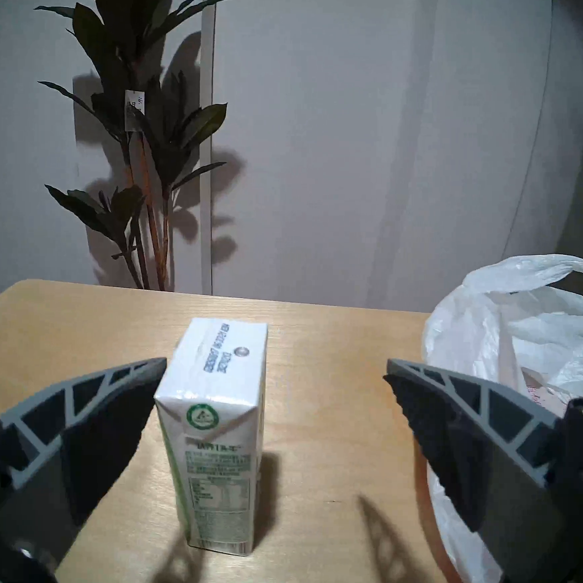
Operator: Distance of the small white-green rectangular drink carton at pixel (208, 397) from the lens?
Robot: Around 10.4 cm.
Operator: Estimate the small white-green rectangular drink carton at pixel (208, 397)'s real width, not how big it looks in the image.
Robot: Approximately 3.5 cm.
